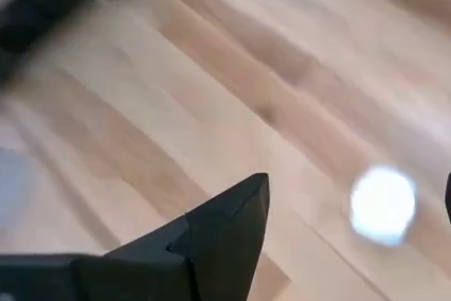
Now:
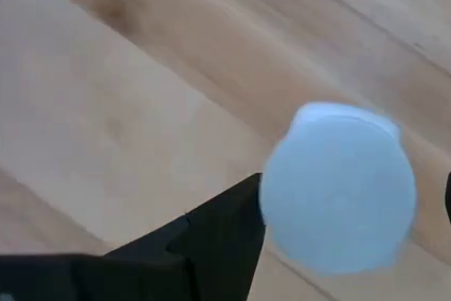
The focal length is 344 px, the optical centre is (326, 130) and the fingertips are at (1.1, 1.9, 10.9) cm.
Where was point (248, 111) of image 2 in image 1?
[332, 171]
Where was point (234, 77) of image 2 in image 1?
[325, 152]
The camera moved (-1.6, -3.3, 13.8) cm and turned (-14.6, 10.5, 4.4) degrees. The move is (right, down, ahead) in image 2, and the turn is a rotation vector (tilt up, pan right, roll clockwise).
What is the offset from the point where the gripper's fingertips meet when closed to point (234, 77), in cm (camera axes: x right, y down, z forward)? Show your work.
In image 1: (325, 152)
Lens distortion: small, but there's too little parallax to triangulate reliably
Estimated depth: about 17.0 cm
Right of the camera = (x - centre x) * depth / focal length = (234 - 326) * 17.0 / 344 = -4.5 cm
Down from the camera = (y - centre y) * depth / focal length = (77 - 130) * 17.0 / 344 = -2.6 cm
From the fingertips = (right, down, depth) - fingertips = (-4.5, -2.6, 17.0) - (1.1, 1.9, 10.9) = (-5.6, -4.5, 6.1) cm
Between the fingers? no
